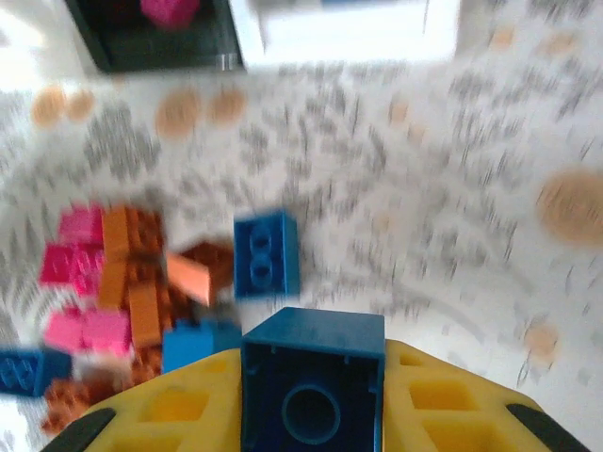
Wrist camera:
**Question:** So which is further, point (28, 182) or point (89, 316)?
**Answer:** Point (28, 182).

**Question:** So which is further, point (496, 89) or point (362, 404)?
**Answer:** Point (496, 89).

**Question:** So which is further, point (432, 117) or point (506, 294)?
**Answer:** Point (432, 117).

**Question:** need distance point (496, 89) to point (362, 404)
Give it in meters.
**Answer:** Around 0.190 meters.

